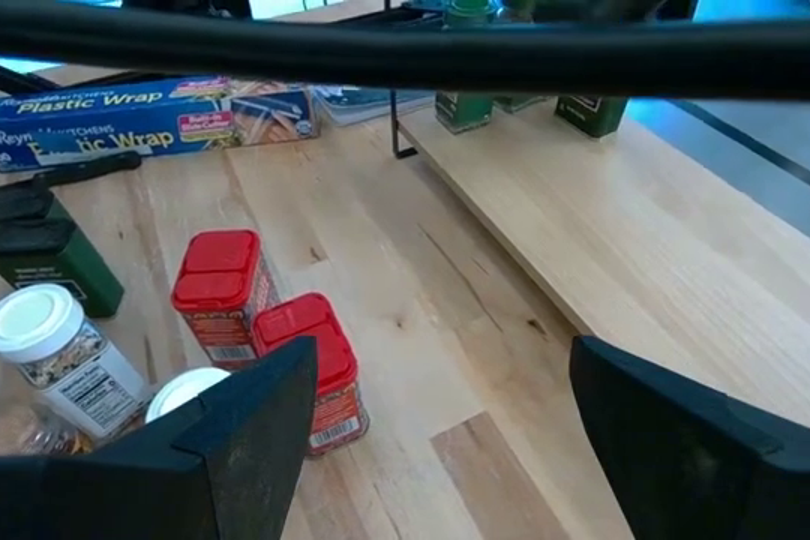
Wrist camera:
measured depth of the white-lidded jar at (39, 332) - 9.8 in.
